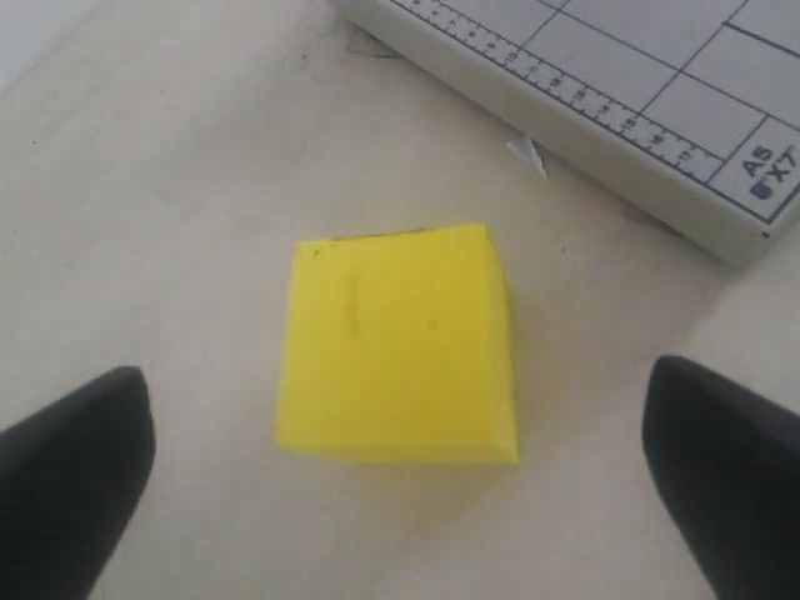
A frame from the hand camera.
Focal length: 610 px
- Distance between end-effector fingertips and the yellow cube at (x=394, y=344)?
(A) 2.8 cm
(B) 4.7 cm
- B
